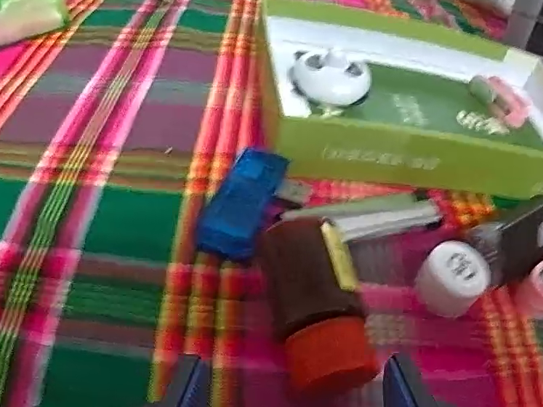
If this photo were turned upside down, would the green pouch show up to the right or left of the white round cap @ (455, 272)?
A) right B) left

A)

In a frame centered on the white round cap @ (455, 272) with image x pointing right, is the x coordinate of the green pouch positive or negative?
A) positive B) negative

B)

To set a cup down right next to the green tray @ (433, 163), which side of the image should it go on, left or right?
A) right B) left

A)

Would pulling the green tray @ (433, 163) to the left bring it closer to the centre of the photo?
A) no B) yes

B)

